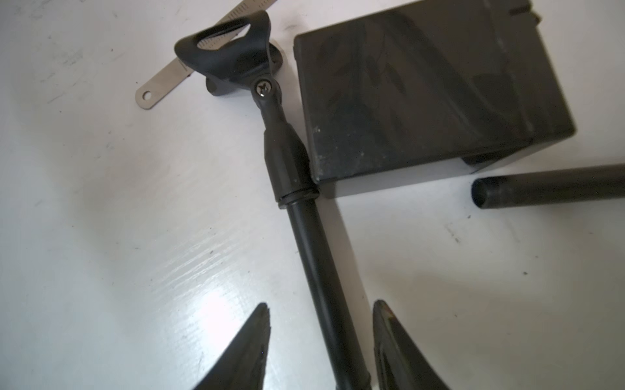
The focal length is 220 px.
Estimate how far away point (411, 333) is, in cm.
11.7
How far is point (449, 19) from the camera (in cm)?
10.2
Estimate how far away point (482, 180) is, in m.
0.12
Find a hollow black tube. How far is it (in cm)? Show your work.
Pixel: (547, 189)
Endpoints: (547, 171), (550, 203)
Apparent size = √((550 - 547)² + (203 - 171)²) = 32 px
Physical size ≈ 1.6 cm
Distance from the camera = focal length · physical size / apparent size = 220 · 1.6 / 32 = 11.0 cm
